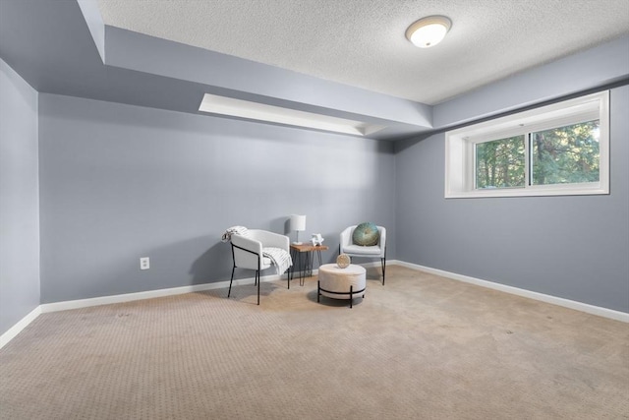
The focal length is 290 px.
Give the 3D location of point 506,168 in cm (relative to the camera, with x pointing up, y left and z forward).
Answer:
(54, -252, 382)

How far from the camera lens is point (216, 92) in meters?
2.88

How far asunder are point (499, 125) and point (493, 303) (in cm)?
216

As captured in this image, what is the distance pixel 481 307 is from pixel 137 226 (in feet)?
12.5

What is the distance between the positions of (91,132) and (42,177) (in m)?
0.63

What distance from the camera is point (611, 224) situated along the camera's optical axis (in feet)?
8.93

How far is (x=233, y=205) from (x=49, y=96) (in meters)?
2.10

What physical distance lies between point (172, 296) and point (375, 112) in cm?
329

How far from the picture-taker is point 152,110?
3342 millimetres

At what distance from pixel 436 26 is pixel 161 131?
9.82ft

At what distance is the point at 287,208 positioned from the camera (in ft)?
13.7

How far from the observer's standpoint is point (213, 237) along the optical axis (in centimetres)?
369

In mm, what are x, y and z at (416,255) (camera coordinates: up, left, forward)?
(-739, -1663, 4770)

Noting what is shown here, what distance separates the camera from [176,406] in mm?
1532

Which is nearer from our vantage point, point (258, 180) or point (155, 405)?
point (155, 405)

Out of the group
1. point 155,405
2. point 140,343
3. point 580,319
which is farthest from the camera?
point 580,319

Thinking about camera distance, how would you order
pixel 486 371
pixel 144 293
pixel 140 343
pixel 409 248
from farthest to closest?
1. pixel 409 248
2. pixel 144 293
3. pixel 140 343
4. pixel 486 371

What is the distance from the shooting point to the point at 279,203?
413cm

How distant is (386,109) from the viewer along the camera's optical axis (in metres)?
3.76

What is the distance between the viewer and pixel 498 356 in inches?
80.7

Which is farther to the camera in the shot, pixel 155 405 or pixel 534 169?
pixel 534 169

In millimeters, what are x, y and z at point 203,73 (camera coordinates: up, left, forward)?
(1247, 1009, 2662)

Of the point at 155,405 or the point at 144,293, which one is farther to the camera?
the point at 144,293
